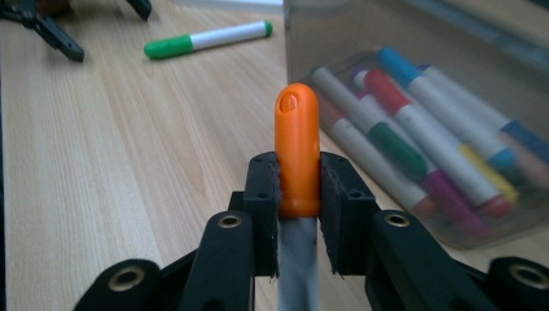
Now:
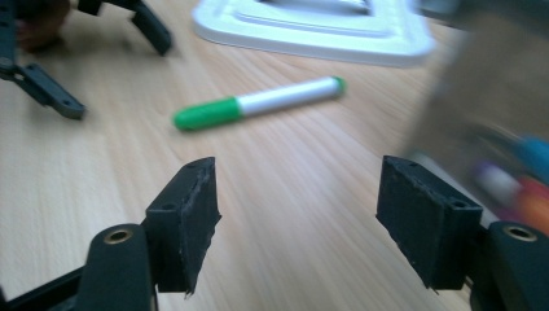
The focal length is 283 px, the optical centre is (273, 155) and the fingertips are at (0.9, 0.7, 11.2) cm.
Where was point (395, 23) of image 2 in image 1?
out of view
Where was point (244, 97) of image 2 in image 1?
[196, 35]
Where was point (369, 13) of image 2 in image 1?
out of view
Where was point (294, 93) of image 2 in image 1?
[234, 33]
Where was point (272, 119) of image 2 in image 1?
[217, 51]
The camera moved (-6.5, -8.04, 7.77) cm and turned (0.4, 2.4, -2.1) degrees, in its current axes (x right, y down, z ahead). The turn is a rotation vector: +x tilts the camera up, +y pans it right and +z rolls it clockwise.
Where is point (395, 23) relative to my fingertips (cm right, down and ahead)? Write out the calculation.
Match in image 1: out of view, so can't triangulate
Estimated depth ≈ 29.7 cm
Right of the camera ≈ 12.9 cm
Down from the camera ≈ -14.0 cm
From the fingertips = (right, down, depth) - fingertips = (12.9, -14.0, 29.7) - (0.9, 0.7, 11.2) = (12.0, -14.7, 18.5) cm
Between the fingers? no
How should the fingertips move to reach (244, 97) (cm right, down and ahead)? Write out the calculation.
Match in image 1: (196, 35)
Lens distortion: small
Without the rotation = (196, 35) rotated by (-0.4, -2.4, 2.1) degrees = (188, 33)
Shift in y = 33 - 97 = -64 px
Pixels from centre = 33 - 155 = -122 px
Depth = (focal length × move down - pixels from centre × move ahead) / shift = (283 × (-8.04) - (-122) × 7.77) / (-64) = (-2275.32 - (-947.94)) / (-64) = -1327.38 / (-64) = 20.7 cm
Right of the camera = (x - centre x) × depth / focal length = (244 - 273) × 20.7 / 283 = -2.1 cm
Down from the camera = (y - centre y) × depth / focal length = (97 - 155) × 20.7 / 283 = -4.2 cm
From the fingertips = (right, down, depth) - fingertips = (-2.1, -4.2, 20.7) - (0.9, 0.7, 11.2) = (-3.0, -4.9, 9.5) cm
Between the fingers? no
